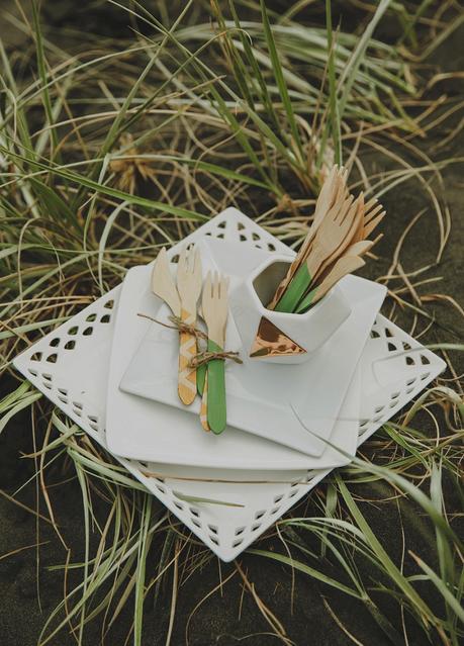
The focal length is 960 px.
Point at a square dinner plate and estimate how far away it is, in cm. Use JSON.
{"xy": [258, 381], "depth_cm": 88.8}
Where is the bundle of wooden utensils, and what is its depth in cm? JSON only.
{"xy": [186, 324], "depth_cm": 91.2}
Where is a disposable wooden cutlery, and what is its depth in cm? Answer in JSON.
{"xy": [215, 345], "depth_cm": 90.6}
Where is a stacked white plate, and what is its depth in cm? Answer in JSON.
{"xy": [259, 396], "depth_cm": 88.5}
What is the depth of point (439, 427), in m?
0.996
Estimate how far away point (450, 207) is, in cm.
113.6
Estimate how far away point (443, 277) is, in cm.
109.1
